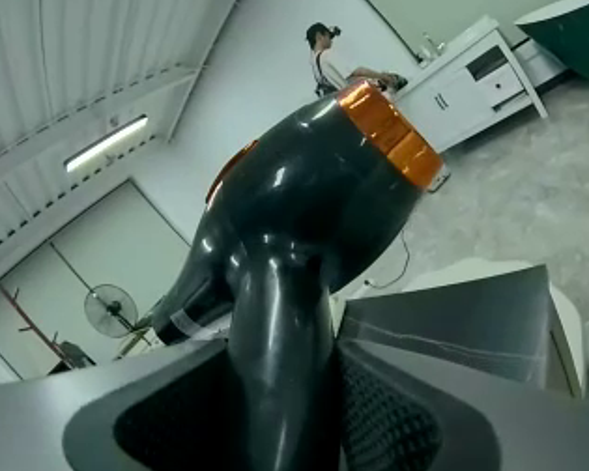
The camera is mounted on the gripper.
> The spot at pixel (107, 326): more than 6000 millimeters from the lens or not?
no
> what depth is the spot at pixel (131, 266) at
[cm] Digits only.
429.5
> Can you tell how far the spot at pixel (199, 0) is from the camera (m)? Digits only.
2.286
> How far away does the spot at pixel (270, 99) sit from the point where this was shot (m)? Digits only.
3.284
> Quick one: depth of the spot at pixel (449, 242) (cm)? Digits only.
155.5
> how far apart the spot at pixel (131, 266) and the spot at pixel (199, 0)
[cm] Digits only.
398.3
